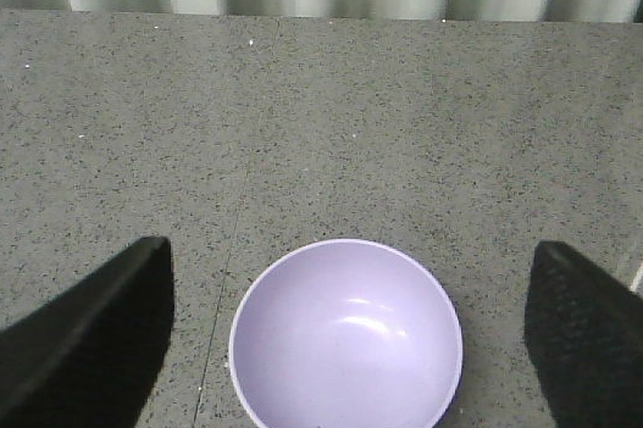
Input: I want to touch the bowl at <347, 340>. How should I move, in my own frame? Say it as you would aloud.
Output: left zero centimetres; down twenty centimetres; forward twenty-two centimetres
